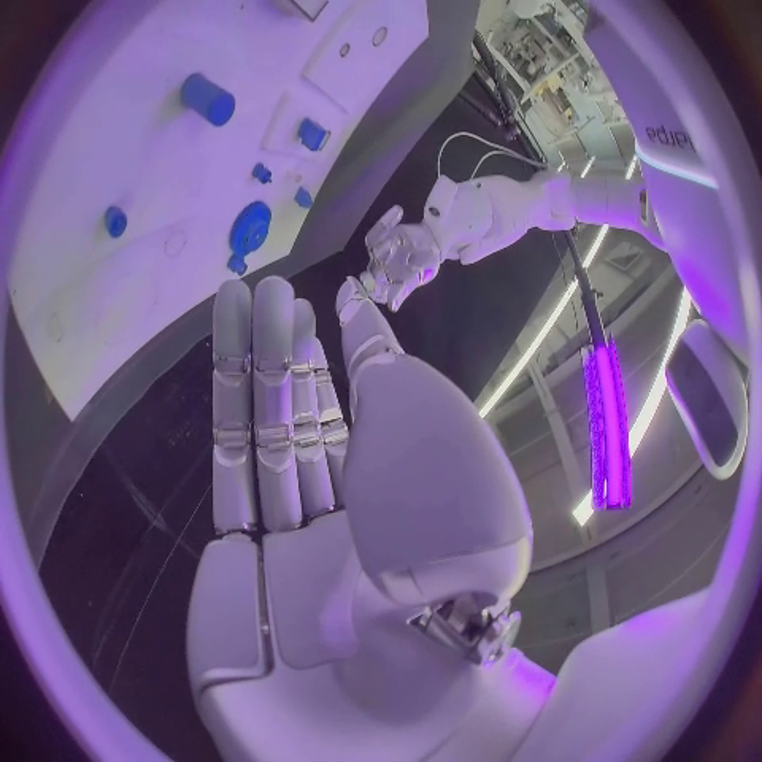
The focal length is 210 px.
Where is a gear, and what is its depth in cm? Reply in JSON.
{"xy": [248, 227], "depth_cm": 19.2}
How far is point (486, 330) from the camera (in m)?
1.17
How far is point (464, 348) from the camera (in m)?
1.19
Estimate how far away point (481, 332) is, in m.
1.17
